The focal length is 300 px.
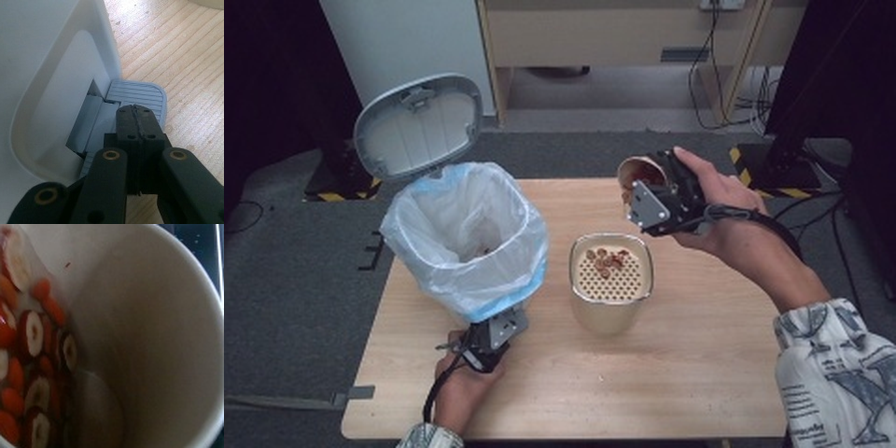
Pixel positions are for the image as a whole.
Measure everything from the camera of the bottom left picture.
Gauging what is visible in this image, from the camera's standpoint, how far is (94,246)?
0.128 metres

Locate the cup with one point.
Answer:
(150, 325)

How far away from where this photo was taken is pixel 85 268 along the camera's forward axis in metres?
0.135

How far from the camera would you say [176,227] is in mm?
1725

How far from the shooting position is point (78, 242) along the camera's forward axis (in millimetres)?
126

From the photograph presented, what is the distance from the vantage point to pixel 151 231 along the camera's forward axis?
0.113 meters

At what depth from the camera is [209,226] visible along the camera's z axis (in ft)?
5.584
